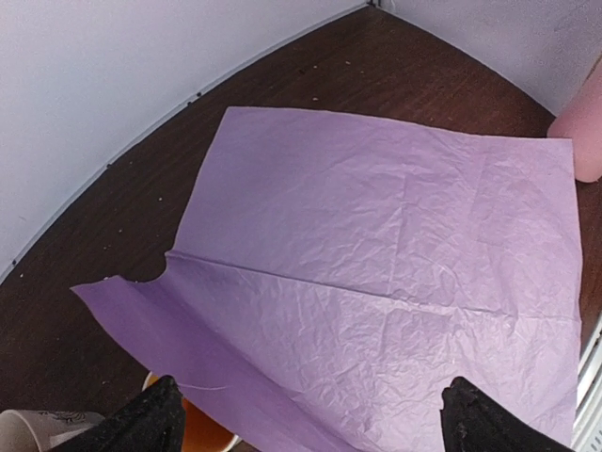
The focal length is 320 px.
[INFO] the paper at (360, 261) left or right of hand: Right
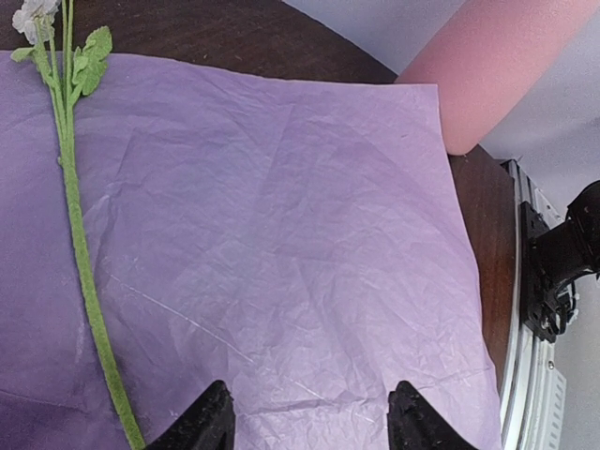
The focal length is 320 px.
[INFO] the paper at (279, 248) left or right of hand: Left
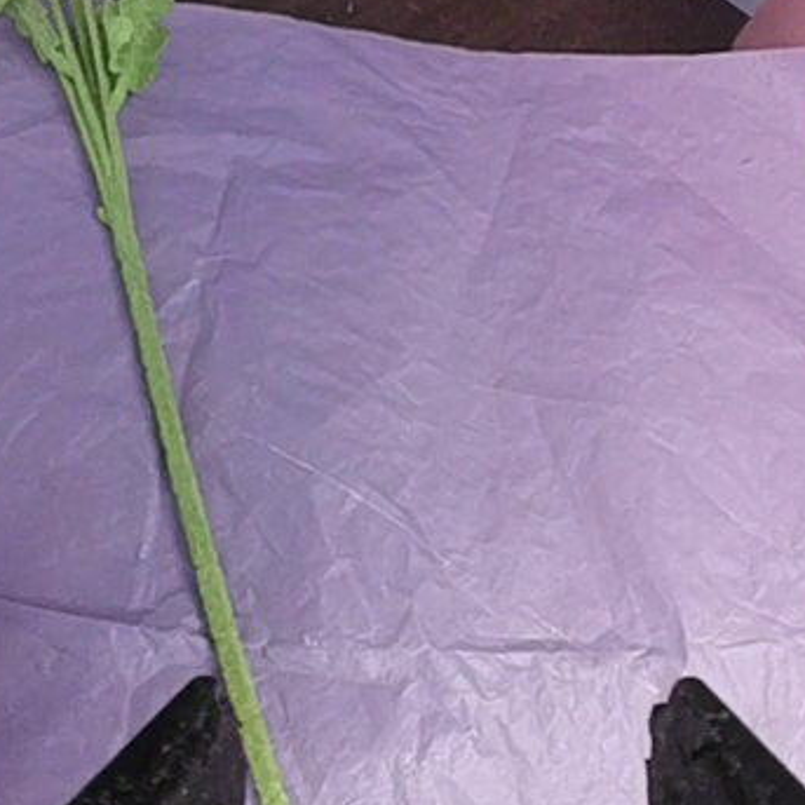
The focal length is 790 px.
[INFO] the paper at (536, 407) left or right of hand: Right
